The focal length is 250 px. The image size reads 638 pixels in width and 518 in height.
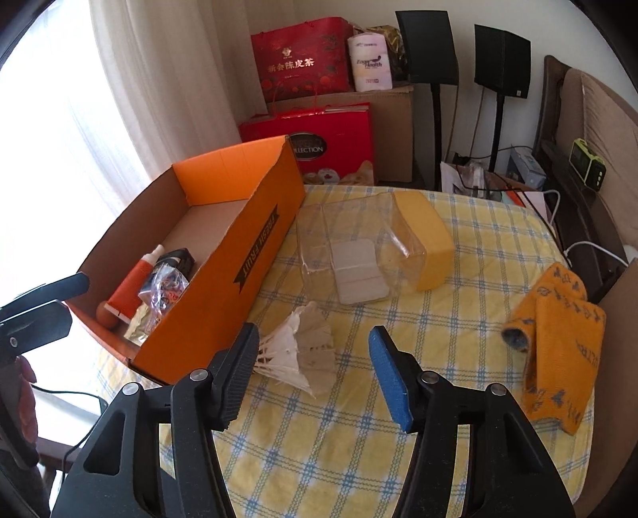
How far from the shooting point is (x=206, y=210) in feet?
1.269

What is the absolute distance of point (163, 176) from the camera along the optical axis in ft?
1.138

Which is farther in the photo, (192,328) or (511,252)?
(511,252)

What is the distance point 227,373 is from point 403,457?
0.466 feet

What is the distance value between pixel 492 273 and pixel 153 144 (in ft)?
1.667

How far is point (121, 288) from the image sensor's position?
254 millimetres

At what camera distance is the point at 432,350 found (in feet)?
0.569

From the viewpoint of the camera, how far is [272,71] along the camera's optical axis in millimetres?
465

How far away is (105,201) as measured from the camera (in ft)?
1.094

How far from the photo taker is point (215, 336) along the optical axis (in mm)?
174

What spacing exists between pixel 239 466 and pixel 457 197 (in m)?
0.389

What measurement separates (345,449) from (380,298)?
129 millimetres

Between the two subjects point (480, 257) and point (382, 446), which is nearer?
point (382, 446)

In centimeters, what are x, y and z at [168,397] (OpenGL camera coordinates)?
(-5.0, -4.6, -6.5)

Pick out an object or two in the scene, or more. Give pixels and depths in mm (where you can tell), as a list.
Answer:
- yellow lid (435, 249): 168 mm
- white shuttlecock (299, 351): 148 mm
- yellow checked tablecloth (399, 458): 123 mm
- folded orange cloth (558, 339)

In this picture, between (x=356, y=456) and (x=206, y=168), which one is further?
(x=206, y=168)

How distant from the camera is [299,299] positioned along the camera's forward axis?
0.233 meters

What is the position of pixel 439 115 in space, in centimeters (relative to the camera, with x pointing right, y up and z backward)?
(38.4, 45.3, -57.1)
